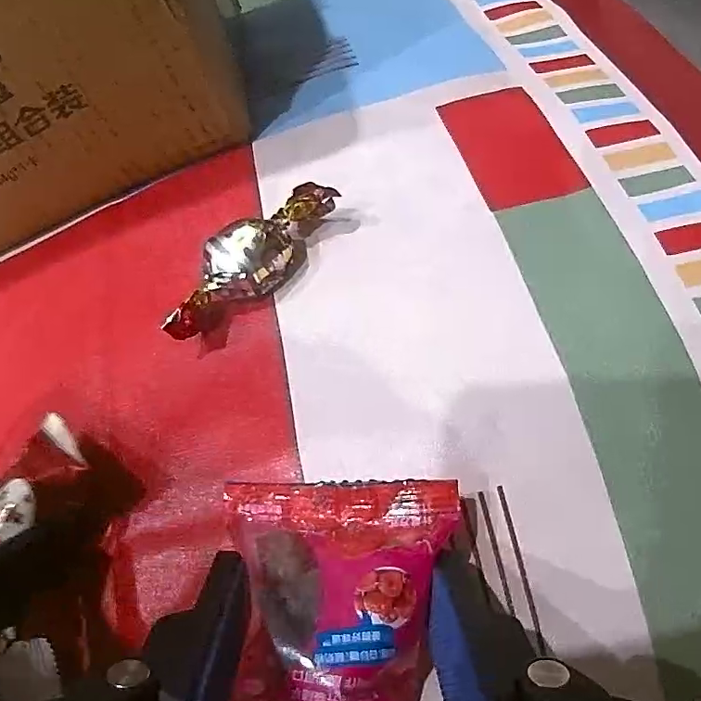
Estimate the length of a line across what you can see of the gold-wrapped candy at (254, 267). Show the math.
Actual size ≈ 2.5 cm
Endpoints: (230, 223), (270, 294)
Size in the image = √((270 − 230)² + (294 − 223)²) = 81 px
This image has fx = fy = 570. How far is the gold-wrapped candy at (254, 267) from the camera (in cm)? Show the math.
Depth = focal length × actual size ÷ size in the image = 570 × 2.5 ÷ 81 = 17.6 cm
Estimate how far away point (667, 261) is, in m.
0.14
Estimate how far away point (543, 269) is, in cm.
15.3
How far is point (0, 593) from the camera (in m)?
0.12
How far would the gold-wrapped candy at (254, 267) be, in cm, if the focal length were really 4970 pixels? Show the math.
Depth = focal length × actual size ÷ size in the image = 4970 × 2.5 ÷ 81 = 153.4 cm
